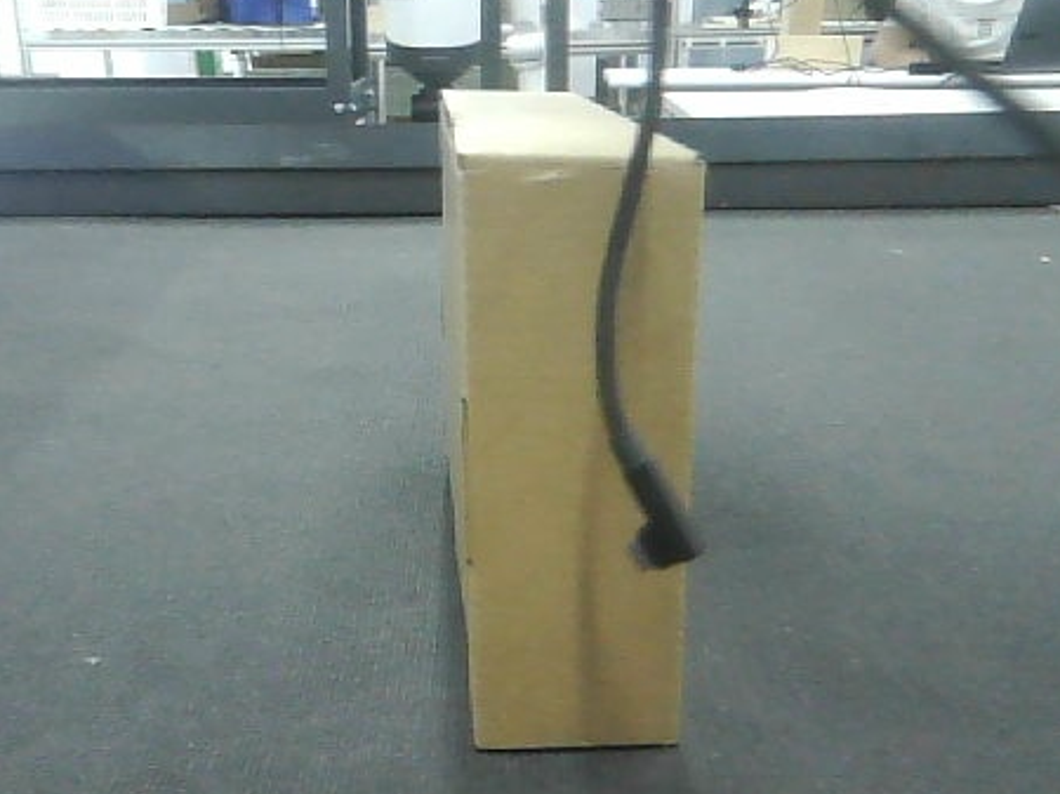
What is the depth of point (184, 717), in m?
0.34
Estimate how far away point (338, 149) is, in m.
1.02
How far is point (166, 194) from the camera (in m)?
1.05
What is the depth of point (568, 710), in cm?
30.0
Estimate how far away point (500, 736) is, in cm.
30.3
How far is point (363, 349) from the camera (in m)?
0.70
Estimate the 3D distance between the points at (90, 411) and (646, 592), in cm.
40.1
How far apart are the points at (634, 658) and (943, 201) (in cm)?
89.2
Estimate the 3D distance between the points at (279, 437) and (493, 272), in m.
0.32
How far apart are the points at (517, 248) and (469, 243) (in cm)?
1.0
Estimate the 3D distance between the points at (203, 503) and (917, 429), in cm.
33.0
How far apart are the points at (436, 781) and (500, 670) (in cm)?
3.5
